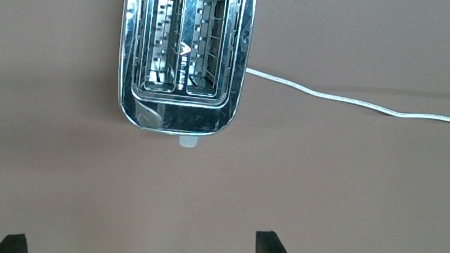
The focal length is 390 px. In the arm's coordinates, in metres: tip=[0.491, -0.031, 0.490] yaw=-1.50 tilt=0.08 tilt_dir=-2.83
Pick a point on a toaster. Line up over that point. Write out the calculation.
Toaster: pixel (188, 42)
Where the gripper would land: (150, 97)
Error right in the picture ≈ 0.047 m
Error up in the picture ≈ 0.066 m
Picture right, in the arm's axes = (cos(yaw), sin(yaw)) = (cos(-1.50), sin(-1.50)) = (0.071, -0.997)
Picture up, in the arm's axes = (-sin(yaw), cos(yaw)) = (0.997, 0.071)
Move = error right × picture right + error up × picture up = 0.047 × (0.071, -0.997) + 0.066 × (0.997, 0.071) = (0.069, -0.042) m
Target = tip + move = (0.491, -0.031) + (0.069, -0.042) = (0.560, -0.073) m
Length of the move = √(0.069² + (-0.042)²) = 0.081 m
Lined up before the move (within 0.02 m)? 0.081 ≥ 0.02, so no
